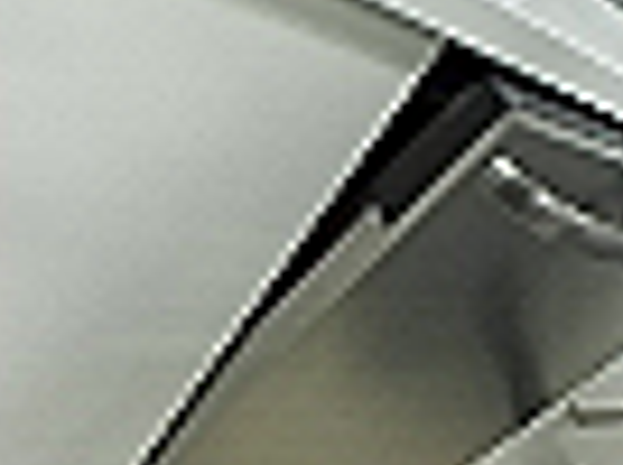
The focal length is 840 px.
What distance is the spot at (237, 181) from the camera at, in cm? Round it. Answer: Looks like 65 centimetres.
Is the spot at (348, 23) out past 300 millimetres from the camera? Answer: yes
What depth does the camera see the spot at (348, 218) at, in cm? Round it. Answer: It's about 75 centimetres away.
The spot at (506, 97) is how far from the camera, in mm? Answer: Roughly 663 millimetres from the viewpoint.
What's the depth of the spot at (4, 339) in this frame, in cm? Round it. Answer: Its depth is about 69 centimetres.
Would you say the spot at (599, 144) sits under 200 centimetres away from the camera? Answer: yes
